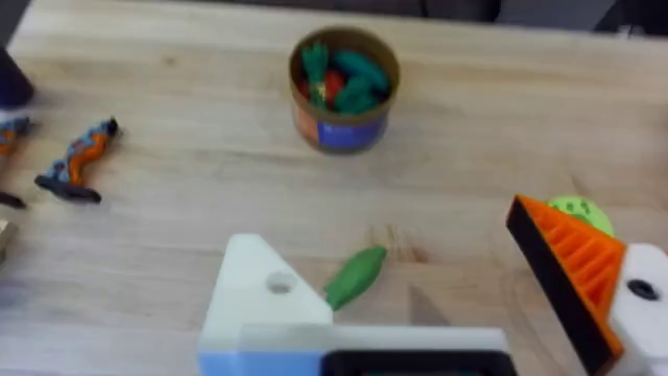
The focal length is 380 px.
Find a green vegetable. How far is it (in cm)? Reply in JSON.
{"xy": [353, 280], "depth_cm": 41.5}
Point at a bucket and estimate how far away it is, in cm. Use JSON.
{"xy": [339, 134], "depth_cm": 46.5}
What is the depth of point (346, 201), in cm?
49.3
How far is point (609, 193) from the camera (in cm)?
51.5
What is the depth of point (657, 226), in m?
0.498
